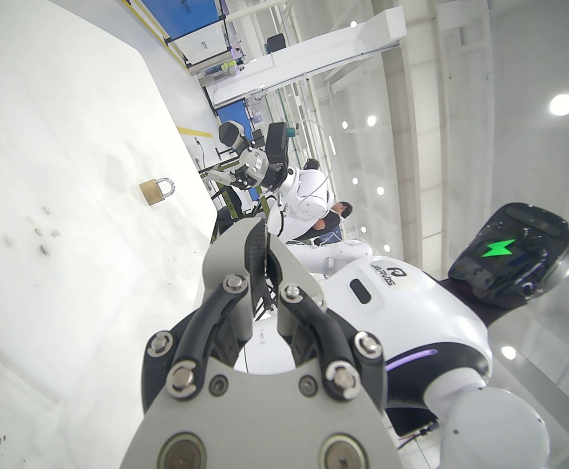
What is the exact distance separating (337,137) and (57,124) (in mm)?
5975

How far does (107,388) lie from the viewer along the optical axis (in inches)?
8.50

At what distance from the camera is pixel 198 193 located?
746 mm

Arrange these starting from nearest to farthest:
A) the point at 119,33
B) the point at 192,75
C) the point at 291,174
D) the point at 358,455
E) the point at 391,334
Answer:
the point at 358,455 → the point at 391,334 → the point at 291,174 → the point at 119,33 → the point at 192,75

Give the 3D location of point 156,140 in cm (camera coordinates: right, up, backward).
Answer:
(-29.7, 25.6, -54.9)

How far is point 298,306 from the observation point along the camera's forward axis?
0.083m

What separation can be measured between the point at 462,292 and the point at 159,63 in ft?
13.113

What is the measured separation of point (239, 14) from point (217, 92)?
1.394 meters

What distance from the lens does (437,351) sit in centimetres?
31.0

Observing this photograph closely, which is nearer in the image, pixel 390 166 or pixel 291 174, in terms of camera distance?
pixel 291 174

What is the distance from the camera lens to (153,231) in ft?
1.348

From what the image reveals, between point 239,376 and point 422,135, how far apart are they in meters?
4.253

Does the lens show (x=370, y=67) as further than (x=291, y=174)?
Yes

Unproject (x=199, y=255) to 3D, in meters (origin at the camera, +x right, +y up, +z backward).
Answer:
(-0.191, -0.049, -0.582)

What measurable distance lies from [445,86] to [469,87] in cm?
30.9

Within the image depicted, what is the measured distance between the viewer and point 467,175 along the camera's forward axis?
300.3 centimetres

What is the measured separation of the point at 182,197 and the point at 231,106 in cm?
499.2

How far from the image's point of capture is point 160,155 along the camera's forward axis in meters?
0.545

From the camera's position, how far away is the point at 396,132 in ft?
12.083

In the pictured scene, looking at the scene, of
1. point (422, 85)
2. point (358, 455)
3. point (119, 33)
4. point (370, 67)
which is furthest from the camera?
point (370, 67)

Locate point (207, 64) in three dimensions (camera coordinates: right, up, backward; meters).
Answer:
(-1.238, 3.463, -4.104)

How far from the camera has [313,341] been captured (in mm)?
73

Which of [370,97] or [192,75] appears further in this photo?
[192,75]
